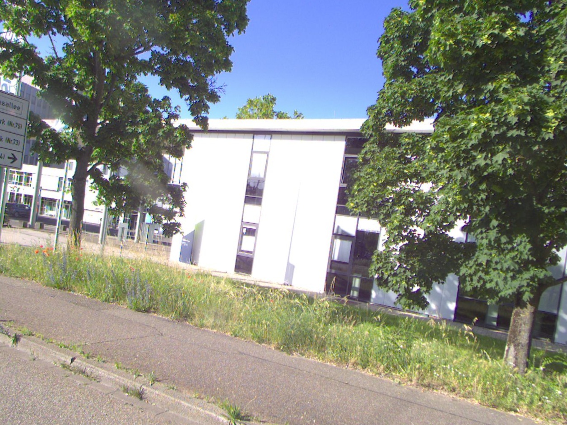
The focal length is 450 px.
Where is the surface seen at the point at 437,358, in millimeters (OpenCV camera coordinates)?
(4069, 3762, 12027)

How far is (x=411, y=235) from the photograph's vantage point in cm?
891

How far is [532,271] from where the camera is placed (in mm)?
7771

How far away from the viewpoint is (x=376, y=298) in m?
21.0

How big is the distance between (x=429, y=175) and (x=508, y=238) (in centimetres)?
339

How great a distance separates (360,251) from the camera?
28622mm

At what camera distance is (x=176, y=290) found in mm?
8022

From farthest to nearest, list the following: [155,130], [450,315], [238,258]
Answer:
[238,258], [450,315], [155,130]

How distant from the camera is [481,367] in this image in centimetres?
1180

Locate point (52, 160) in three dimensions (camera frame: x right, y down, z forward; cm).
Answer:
(-712, -154, 1328)

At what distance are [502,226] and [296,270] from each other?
16.7 m

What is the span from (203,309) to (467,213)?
4400 mm

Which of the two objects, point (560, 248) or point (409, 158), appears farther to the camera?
point (409, 158)

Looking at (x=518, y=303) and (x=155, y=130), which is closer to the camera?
(x=518, y=303)

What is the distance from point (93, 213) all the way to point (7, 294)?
68.2 meters

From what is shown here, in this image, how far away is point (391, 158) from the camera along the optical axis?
10.2 meters

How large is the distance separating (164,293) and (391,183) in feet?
17.4

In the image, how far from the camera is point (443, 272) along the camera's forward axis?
915 centimetres

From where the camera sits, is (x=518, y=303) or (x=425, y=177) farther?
(x=425, y=177)

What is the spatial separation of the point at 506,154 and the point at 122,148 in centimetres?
1191

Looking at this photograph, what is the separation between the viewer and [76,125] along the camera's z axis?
1389 cm

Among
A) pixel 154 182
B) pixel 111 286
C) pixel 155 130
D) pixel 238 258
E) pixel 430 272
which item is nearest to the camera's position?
pixel 111 286

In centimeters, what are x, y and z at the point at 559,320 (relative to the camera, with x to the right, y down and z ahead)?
(1055, 401, 1781)
